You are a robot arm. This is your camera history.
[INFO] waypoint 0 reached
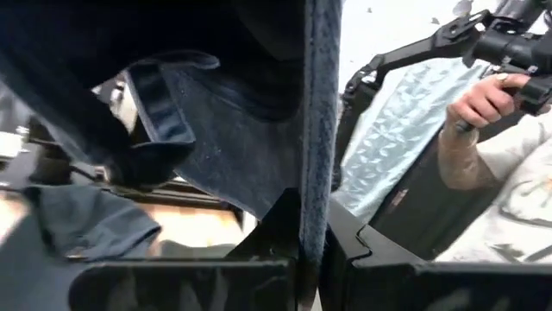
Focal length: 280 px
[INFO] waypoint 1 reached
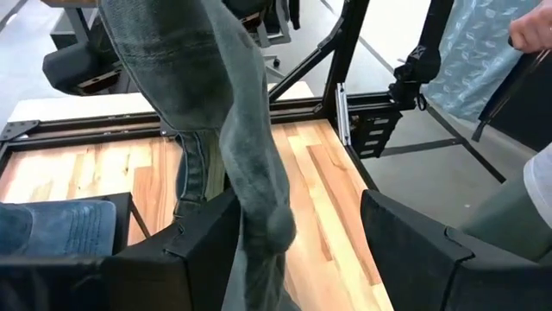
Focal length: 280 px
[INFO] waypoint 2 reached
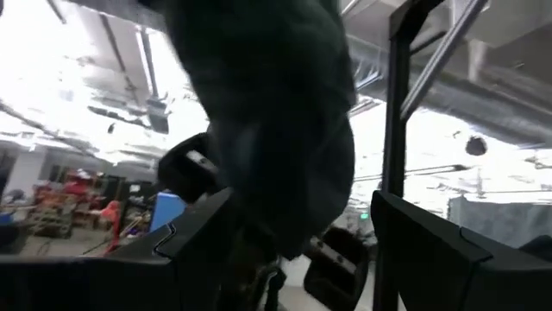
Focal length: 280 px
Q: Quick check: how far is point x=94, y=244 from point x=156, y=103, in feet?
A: 7.8 ft
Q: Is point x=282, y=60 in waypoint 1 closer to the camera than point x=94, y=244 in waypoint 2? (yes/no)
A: yes
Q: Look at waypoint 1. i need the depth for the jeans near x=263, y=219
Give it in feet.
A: 0.3 ft
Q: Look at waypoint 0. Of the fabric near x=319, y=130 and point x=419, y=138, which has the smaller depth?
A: the fabric near x=319, y=130
